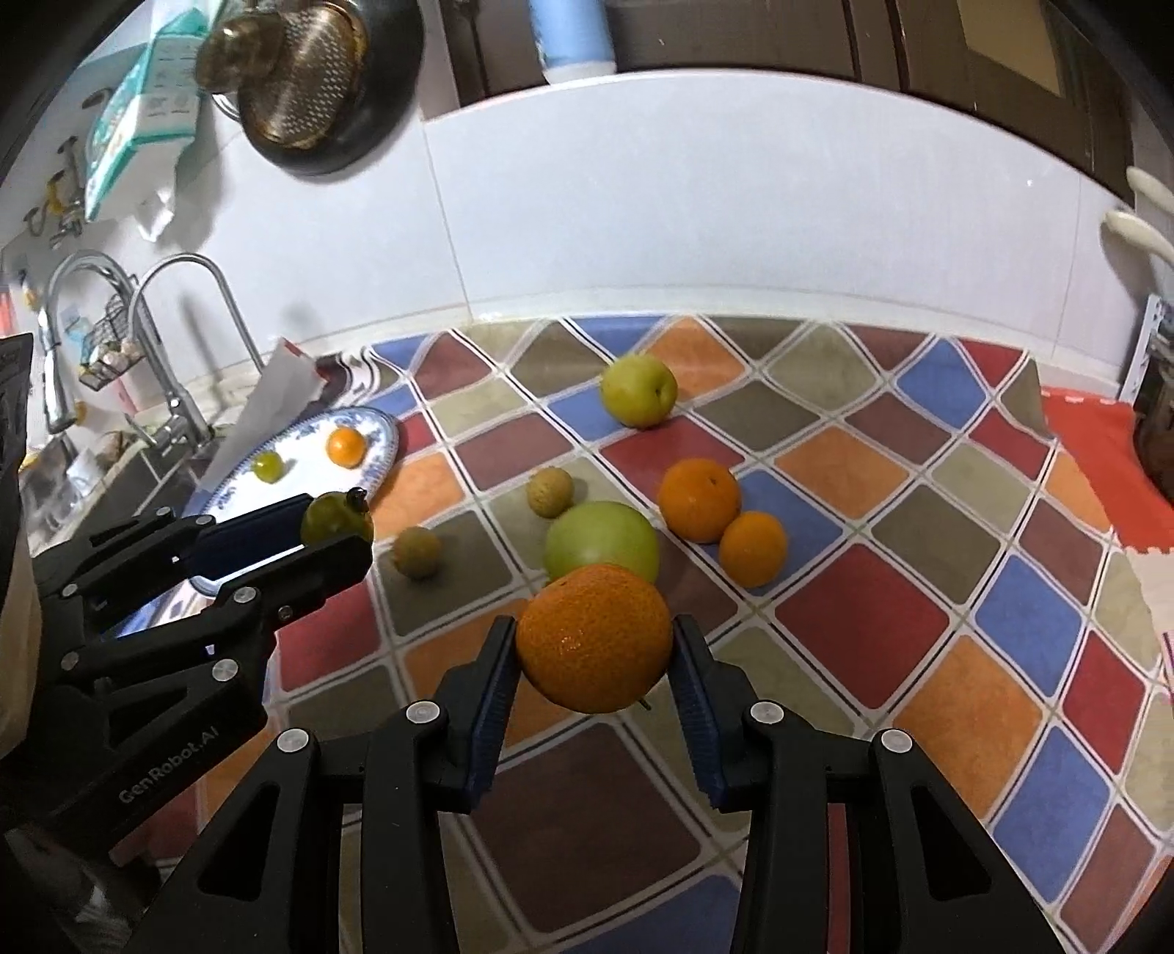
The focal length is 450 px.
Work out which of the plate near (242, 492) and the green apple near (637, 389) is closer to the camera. The nearer one is the green apple.
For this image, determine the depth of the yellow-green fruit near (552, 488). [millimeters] About 237 millimeters.
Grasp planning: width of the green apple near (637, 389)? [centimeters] I'd estimate 4.8 centimeters.
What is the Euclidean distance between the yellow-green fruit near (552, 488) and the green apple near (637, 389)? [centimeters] Close to 8.6 centimeters.
